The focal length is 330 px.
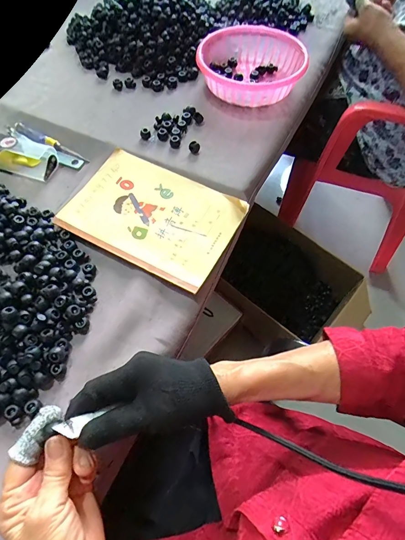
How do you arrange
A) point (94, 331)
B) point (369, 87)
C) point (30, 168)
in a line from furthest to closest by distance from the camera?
point (369, 87) > point (30, 168) > point (94, 331)

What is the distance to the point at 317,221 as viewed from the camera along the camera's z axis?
3.104 ft

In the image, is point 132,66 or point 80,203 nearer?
point 80,203

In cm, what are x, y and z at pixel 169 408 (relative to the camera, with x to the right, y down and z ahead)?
(-2.6, 11.0, 26.5)

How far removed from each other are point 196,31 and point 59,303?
52.7 cm

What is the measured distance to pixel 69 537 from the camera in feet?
0.762

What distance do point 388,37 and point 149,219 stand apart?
0.538 meters

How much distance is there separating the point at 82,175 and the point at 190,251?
0.687 feet

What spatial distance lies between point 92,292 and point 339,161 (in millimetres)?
607

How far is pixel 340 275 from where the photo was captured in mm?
824

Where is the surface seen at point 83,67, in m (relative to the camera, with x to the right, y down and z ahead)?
(-0.211, -0.359, 0.594)

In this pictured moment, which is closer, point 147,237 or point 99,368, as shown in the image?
point 99,368

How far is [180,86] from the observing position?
1.831 feet

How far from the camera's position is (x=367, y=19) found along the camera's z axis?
60.1cm

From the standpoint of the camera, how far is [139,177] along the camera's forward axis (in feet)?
1.505

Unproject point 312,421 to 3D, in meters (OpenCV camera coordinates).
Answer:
(0.133, 0.182, 0.403)

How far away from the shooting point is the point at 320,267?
845 millimetres

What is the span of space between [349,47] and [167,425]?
81.2cm

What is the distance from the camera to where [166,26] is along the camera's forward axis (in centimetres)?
56.8

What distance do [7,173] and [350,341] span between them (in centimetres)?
50.2

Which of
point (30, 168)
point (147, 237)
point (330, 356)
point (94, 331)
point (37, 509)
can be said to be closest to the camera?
point (37, 509)

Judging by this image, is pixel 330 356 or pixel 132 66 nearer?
pixel 330 356

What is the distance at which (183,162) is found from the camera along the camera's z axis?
1.530 ft
